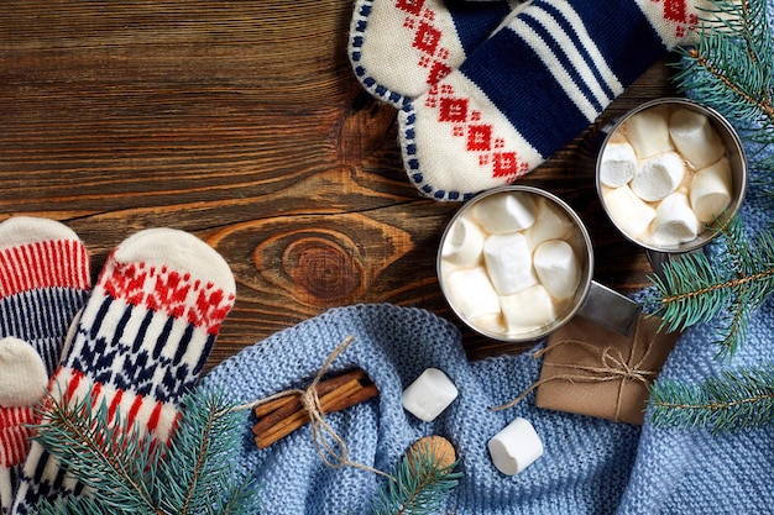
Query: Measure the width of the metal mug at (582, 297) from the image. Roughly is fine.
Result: 74 millimeters
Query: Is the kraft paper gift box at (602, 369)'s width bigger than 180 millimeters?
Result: nope
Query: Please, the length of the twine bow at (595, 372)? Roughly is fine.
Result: 94 millimeters
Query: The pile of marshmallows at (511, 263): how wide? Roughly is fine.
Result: 79 millimeters
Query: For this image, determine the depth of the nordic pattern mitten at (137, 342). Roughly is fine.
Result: 715 millimeters
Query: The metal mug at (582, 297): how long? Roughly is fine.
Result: 115 millimeters
